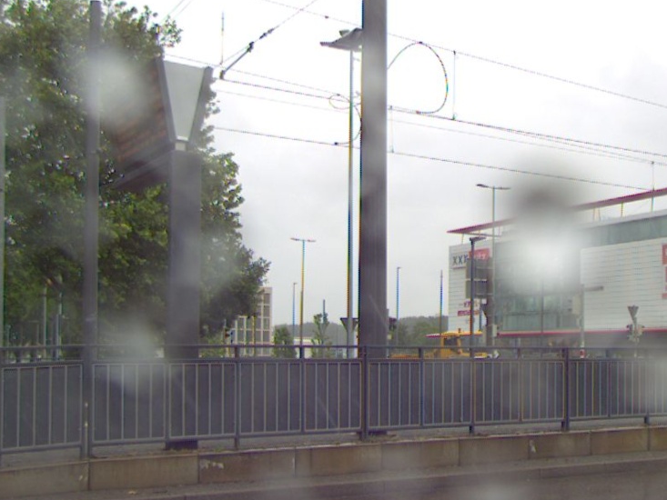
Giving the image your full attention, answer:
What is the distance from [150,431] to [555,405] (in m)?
4.98

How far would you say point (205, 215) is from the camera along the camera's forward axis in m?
39.8

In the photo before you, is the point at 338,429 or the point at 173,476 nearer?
the point at 173,476

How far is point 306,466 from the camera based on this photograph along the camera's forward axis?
340 inches

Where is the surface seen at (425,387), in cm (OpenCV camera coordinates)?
(100, 144, 960)

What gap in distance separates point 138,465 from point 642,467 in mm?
5648

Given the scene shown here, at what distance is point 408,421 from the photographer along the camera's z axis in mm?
9658

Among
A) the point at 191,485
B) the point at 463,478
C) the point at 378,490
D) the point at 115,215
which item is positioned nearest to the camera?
the point at 191,485

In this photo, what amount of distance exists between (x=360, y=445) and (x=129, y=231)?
1181 inches

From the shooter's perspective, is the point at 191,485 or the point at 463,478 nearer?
the point at 191,485

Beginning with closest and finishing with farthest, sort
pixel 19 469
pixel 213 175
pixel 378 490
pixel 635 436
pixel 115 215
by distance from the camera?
pixel 19 469
pixel 378 490
pixel 635 436
pixel 115 215
pixel 213 175

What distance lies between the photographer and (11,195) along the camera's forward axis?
36.2 metres

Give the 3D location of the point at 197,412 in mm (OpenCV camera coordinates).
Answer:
(-1265, 1448, 8246)

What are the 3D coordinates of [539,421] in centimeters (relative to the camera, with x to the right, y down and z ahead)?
(244, 194, 1042)

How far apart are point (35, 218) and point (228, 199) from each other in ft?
27.3

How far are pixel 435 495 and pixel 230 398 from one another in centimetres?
240

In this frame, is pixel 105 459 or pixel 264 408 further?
pixel 264 408

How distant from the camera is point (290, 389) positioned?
8.78 meters

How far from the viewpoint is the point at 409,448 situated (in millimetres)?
9173

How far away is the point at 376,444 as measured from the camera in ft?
29.8

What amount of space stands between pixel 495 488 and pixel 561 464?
31.7 inches

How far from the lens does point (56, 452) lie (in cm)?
766

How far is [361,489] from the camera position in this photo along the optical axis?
8411 millimetres
